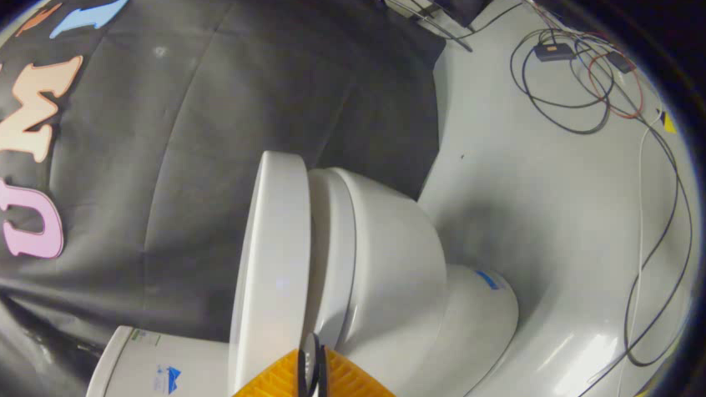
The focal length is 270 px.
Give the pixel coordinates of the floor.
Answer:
[554,203]

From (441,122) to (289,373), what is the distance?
0.887m

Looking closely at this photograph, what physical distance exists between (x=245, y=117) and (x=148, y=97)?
0.268 m

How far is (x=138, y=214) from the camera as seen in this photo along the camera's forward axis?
0.561 metres

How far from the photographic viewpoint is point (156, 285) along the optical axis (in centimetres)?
62.2

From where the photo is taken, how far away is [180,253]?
625mm

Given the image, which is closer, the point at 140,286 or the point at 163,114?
the point at 163,114

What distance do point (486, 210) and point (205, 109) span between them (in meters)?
0.693

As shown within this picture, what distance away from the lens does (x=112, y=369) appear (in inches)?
9.59

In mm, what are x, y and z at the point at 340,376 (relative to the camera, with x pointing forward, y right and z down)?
(95, -2, 88)

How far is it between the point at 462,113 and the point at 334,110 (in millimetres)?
383

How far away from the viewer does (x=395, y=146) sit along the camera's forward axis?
28.90 inches

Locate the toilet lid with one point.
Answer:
[271,270]

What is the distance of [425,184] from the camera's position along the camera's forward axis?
2.643 ft

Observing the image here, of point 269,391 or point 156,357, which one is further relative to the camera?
point 156,357

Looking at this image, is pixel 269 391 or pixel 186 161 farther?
pixel 186 161

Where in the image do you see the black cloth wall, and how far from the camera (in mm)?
(237, 103), 573 mm

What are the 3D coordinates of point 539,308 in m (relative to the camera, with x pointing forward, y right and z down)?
(0.362, 0.340, 0.192)

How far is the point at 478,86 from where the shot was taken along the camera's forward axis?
69.1 centimetres

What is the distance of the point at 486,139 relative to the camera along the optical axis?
0.628 meters
